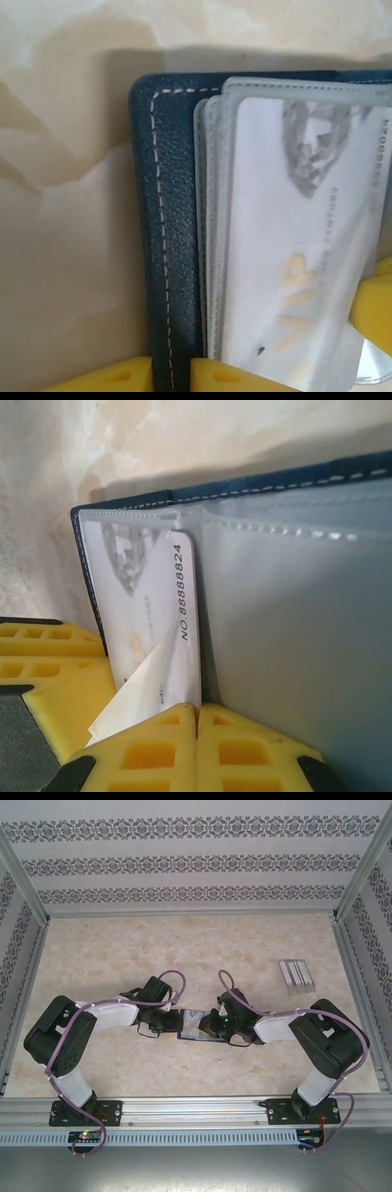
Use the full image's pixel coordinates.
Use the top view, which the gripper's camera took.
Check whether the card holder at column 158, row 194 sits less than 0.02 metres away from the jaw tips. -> No
